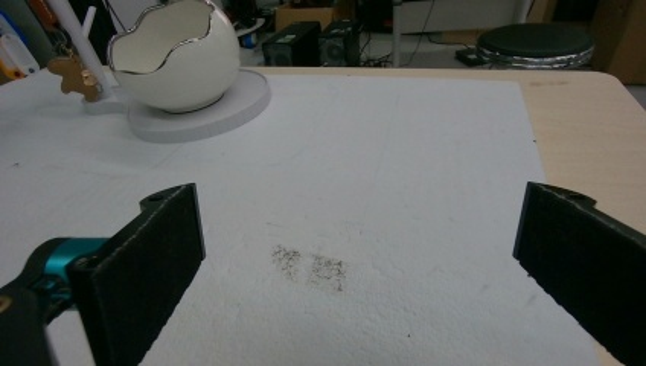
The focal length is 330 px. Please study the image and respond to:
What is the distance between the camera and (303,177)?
0.273 m

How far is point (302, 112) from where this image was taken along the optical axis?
36.2cm

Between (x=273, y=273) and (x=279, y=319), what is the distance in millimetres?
31

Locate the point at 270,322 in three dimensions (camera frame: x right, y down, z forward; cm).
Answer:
(-2.8, 7.5, 17.8)

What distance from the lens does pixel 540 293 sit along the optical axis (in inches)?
6.90

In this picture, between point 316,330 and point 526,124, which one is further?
point 526,124

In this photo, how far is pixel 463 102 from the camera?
34.0 centimetres

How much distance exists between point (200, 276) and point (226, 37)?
0.247 meters

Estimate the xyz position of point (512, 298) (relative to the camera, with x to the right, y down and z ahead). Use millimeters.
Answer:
(101, 61, 175)

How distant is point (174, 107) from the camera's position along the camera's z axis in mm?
346

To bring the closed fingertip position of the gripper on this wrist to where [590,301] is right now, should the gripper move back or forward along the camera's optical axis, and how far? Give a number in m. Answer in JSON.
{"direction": "back", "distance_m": 0.045}

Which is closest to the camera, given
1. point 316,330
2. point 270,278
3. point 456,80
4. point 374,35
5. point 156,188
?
point 316,330

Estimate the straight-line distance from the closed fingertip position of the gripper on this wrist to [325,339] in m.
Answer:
0.092

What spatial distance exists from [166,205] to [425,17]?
1.855 meters

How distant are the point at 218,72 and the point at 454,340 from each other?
0.310 meters

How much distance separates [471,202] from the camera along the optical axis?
0.232 meters

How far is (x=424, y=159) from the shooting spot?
27.4 centimetres

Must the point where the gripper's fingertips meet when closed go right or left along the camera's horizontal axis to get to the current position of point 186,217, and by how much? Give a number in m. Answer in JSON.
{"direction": "left", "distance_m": 0.045}

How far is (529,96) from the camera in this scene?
37.4 centimetres

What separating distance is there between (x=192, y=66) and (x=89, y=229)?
0.554 feet

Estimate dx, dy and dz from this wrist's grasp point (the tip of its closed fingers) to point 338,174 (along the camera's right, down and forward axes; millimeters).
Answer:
(4, -13, 158)

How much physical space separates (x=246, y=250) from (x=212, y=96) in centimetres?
20.5

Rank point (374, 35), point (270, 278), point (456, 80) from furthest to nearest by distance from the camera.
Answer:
1. point (374, 35)
2. point (456, 80)
3. point (270, 278)

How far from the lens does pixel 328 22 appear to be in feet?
7.710

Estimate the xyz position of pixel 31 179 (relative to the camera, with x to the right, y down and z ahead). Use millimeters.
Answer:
(-280, -3, 316)

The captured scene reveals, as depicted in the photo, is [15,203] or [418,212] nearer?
[418,212]

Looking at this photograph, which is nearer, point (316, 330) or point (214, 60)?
point (316, 330)
